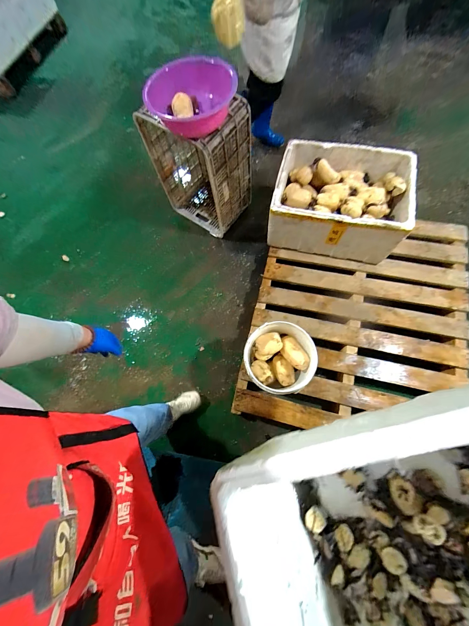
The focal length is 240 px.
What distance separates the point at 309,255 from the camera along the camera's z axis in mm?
1283

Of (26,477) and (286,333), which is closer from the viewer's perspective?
(26,477)

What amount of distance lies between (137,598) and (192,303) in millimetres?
1139

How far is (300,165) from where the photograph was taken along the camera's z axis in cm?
129.9

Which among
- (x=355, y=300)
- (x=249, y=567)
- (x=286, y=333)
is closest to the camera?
(x=249, y=567)

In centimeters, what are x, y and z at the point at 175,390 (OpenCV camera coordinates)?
(-31.9, 41.4, 126.4)

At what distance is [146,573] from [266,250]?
4.419 feet

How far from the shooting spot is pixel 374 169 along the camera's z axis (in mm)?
1199

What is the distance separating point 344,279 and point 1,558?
1.347 m

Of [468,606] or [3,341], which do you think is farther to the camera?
[468,606]

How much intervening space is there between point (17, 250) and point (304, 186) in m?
1.867

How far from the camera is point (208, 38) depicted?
6.274 ft

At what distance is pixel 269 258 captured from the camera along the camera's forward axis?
132.5cm

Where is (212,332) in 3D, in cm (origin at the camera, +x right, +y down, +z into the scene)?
(-12.3, 11.0, 133.4)

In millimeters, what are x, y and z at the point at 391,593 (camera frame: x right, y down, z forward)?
(284, 508, 426)

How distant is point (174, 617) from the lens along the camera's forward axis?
1.676ft

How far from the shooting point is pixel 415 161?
1093 millimetres

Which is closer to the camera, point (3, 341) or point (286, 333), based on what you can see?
point (3, 341)

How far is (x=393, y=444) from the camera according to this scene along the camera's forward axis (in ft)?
0.874

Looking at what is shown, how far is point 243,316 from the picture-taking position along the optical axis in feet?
4.388

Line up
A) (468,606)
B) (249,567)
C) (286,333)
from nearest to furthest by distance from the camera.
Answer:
1. (249,567)
2. (468,606)
3. (286,333)

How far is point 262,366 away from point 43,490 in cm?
84.4

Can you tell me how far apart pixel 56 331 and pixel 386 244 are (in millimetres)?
1277
